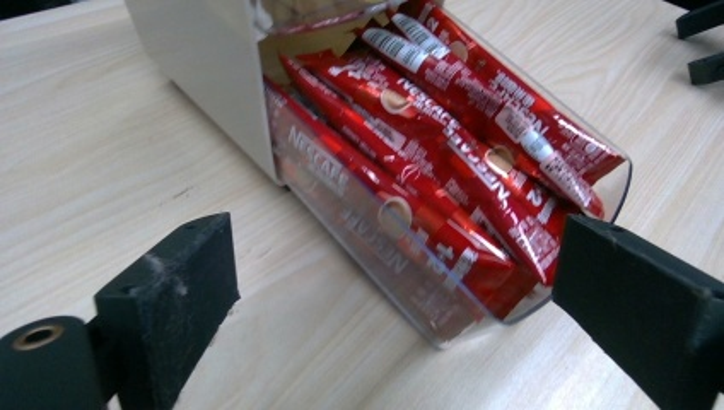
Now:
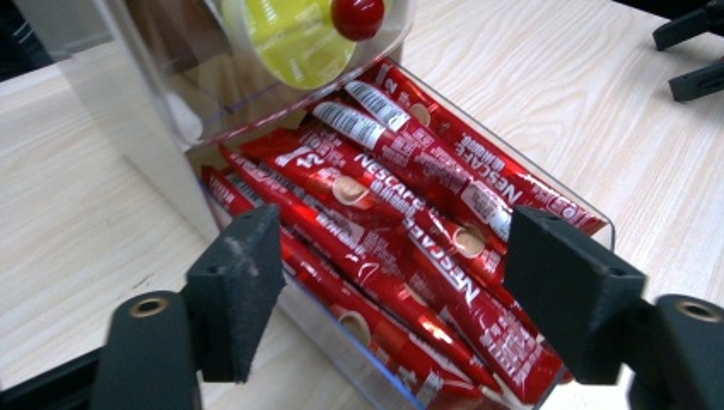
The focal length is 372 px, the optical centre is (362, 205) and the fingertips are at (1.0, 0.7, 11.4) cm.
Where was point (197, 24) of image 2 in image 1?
out of view
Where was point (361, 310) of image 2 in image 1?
[404, 196]
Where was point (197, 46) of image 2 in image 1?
out of view
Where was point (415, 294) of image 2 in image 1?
[450, 196]
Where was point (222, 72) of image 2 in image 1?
out of view
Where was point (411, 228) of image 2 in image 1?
[450, 136]
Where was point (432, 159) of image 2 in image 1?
[472, 83]
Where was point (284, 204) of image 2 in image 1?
[335, 108]
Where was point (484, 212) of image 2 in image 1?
[516, 132]
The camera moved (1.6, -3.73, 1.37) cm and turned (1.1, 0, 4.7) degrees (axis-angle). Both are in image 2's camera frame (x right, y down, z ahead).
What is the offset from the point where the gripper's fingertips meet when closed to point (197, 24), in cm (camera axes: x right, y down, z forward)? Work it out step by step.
Same point in image 1: out of view, so can't triangulate
Depth by eye ~ 11.0 cm
Right of the camera = (x - centre x) * depth / focal length = (197 - 362) * 11.0 / 372 = -4.9 cm
Down from the camera = (y - centre y) * depth / focal length = (24 - 205) * 11.0 / 372 = -5.4 cm
Offset = (right, down, depth) - fingertips = (-4.9, -5.4, 11.0) - (1.0, 0.7, 11.4) = (-5.9, -6.1, -0.4) cm
Between the fingers? no
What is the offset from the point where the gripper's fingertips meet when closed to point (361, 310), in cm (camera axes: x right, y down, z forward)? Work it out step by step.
Same point in image 1: (404, 196)
Lens distortion: small
Corrected for the turn = (404, 196) rotated by (-1.1, 0, -4.7) degrees = (403, 200)
Shift in y = 200 - 310 = -110 px
Pixels from centre = 200 - 205 = -5 px
Depth = (focal length * move down - pixels from centre * move ahead) / shift = (372 * (-3.73) - (-5) * 1.37) / (-110) = (-1387.56 - (-6.85)) / (-110) = -1380.71 / (-110) = 12.6 cm
Right of the camera = (x - centre x) * depth / focal length = (361 - 362) * 12.6 / 372 = 0.0 cm
Down from the camera = (y - centre y) * depth / focal length = (310 - 205) * 12.6 / 372 = 3.6 cm
Offset = (right, down, depth) - fingertips = (0.0, 3.6, 12.6) - (1.0, 0.7, 11.4) = (-1.0, 2.9, 1.2) cm
Between the fingers? no
